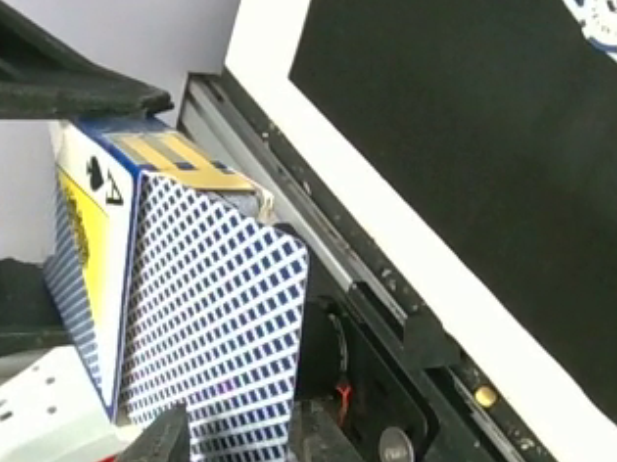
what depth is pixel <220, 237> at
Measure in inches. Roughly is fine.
It's 6 inches away.

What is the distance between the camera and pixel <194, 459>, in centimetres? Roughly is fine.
The camera is 15 centimetres from pixel <194, 459>.

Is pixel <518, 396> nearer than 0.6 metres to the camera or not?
Yes.

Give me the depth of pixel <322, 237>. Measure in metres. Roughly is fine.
0.52 metres or so.

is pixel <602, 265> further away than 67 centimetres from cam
No.

